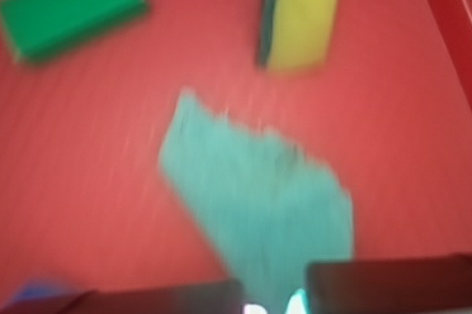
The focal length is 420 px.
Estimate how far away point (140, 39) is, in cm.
18.4
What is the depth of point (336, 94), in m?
0.193
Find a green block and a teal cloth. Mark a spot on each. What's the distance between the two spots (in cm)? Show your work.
Green block: pixel (67, 5), depth ≈ 16.9 cm
Teal cloth: pixel (270, 207), depth ≈ 17.7 cm
Gap in the image plane ≈ 11.9 cm
Depth gap = 17.7 - 16.9 = 0.8 cm
Total distance = √(gap in the image plane² + depth gap²) = √(11.9² + 0.8²) = 11.9 cm
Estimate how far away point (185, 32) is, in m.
0.186
